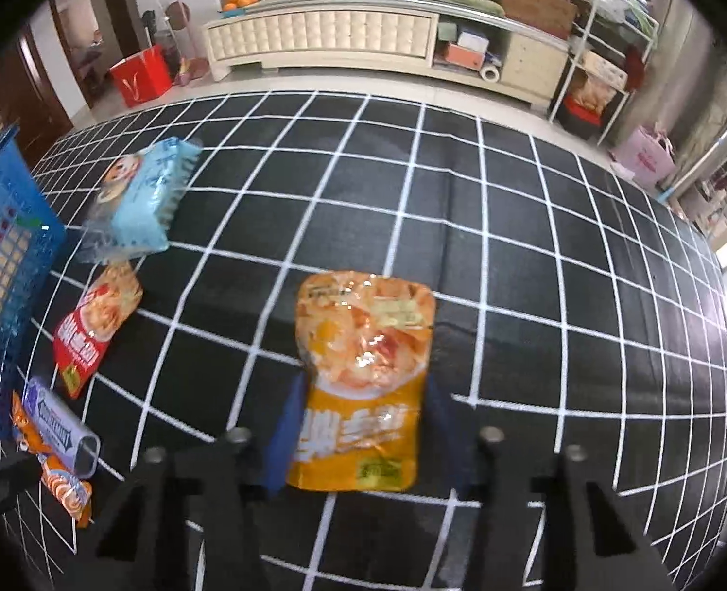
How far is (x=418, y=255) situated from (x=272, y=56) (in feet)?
5.10

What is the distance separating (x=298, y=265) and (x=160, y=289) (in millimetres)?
86

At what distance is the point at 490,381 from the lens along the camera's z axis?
12.6 cm

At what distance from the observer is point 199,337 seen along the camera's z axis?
13.3cm

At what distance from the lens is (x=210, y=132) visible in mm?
215

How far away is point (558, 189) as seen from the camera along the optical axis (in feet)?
0.61

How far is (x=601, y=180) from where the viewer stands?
20.0 centimetres

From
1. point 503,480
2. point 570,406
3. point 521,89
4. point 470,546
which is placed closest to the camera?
point 503,480

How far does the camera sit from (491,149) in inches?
7.93

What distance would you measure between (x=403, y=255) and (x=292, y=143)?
0.13 metres

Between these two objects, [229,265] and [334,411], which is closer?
[334,411]

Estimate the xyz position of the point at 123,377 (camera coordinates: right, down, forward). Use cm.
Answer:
(-13.4, 4.5, 12.1)

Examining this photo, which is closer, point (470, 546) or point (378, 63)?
point (470, 546)

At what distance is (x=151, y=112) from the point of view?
25.6 cm

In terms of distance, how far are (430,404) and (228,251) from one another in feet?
0.43

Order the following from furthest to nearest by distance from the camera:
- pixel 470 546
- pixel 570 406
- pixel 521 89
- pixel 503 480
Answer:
1. pixel 521 89
2. pixel 570 406
3. pixel 470 546
4. pixel 503 480

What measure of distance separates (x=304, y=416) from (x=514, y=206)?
0.575 ft

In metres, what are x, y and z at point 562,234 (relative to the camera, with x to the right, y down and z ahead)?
(0.134, -0.042, 0.165)

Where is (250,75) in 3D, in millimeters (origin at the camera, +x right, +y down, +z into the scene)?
(-597, -1176, 1180)

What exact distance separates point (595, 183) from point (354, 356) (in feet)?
0.87

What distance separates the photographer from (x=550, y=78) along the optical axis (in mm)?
873

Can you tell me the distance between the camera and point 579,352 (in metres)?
0.13

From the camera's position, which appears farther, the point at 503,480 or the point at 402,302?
the point at 402,302
